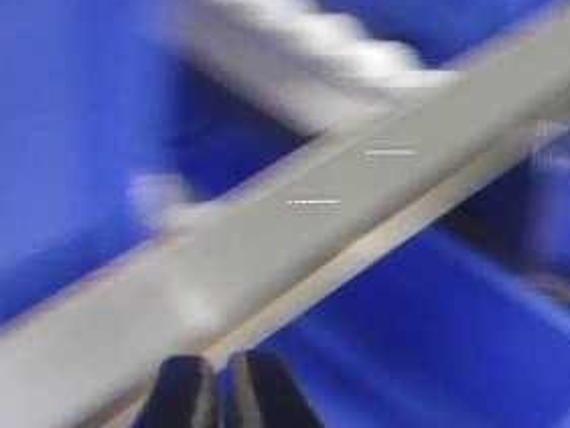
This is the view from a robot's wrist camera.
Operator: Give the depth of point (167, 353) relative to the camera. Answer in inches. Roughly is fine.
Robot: It's roughly 18 in from the lens.
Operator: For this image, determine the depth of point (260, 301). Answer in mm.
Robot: Roughly 480 mm from the viewpoint.
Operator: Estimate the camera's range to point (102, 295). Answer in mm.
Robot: Close to 386 mm.
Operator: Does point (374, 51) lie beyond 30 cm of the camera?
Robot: Yes.
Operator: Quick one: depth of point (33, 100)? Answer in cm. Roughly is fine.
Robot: Approximately 30 cm.
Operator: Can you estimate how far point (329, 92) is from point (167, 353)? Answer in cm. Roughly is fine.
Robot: I'd say 17 cm.
